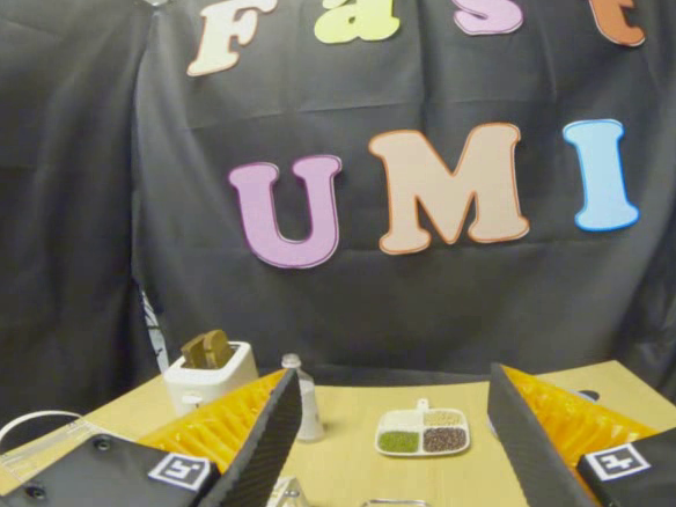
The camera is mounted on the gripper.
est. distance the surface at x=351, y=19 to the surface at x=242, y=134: 45.2cm
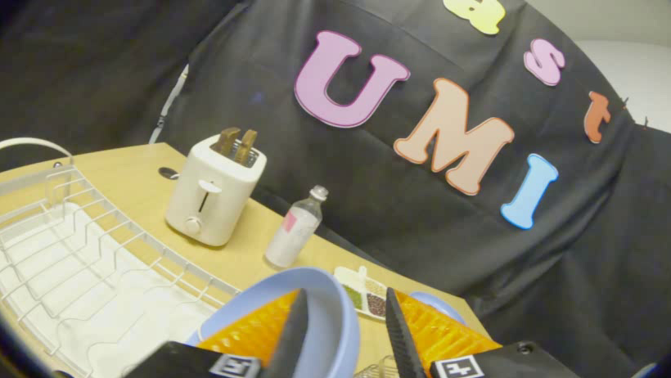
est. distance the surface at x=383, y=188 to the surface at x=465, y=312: 51.0cm
